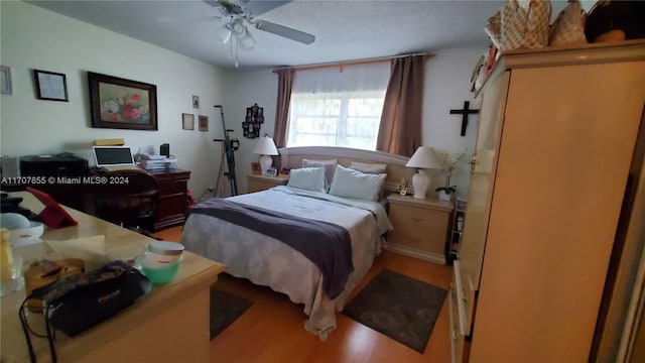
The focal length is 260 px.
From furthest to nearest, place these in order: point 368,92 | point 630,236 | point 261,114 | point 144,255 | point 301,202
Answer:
point 261,114 → point 368,92 → point 301,202 → point 630,236 → point 144,255

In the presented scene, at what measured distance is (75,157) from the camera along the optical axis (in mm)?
2584

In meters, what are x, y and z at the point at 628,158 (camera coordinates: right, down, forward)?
(0.92, -0.07, 0.78)

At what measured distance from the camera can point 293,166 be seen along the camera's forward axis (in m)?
3.99

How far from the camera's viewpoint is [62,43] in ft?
8.56

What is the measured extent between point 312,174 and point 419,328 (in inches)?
80.2

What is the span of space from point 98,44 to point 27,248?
10.0ft

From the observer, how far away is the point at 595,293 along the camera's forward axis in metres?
0.85

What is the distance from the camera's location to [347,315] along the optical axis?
1912 millimetres

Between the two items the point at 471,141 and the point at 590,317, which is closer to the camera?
the point at 590,317

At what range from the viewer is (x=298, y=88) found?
394cm

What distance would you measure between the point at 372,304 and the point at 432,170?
5.91ft

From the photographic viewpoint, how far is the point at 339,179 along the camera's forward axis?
3158 millimetres

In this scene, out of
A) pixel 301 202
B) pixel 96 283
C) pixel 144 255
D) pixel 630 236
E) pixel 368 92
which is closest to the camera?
pixel 96 283

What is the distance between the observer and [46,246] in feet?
2.66

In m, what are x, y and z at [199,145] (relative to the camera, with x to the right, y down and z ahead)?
(-1.98, -0.57, 4.17)

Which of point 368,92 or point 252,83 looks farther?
point 252,83

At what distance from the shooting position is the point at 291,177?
136 inches

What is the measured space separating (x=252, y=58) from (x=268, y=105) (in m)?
0.77

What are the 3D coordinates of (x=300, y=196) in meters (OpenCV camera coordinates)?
(-0.25, 0.17, 2.99)

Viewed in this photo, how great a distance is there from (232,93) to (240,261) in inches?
132

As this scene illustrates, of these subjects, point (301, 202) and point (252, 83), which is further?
point (252, 83)

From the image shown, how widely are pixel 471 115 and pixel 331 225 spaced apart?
2.10 m
